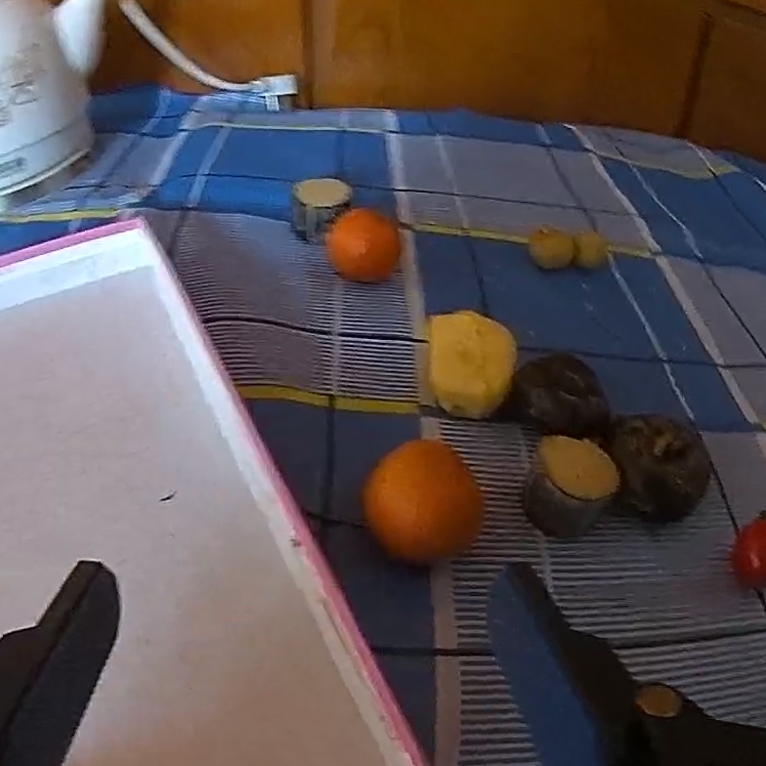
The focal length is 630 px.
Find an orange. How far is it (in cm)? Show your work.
Location: (422, 512)
Edges: (389, 453), (456, 554)
Size in the image = √((456 - 389)² + (554 - 453)²) = 121 px
Real size ≈ 3.9 cm
Depth = focal length × real size / size in the image = 630 × 3.9 / 121 = 20.3 cm
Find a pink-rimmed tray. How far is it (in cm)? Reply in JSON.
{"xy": [264, 476], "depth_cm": 19.9}
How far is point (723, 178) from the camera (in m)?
0.448
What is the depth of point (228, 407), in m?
0.221
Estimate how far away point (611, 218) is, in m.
0.390
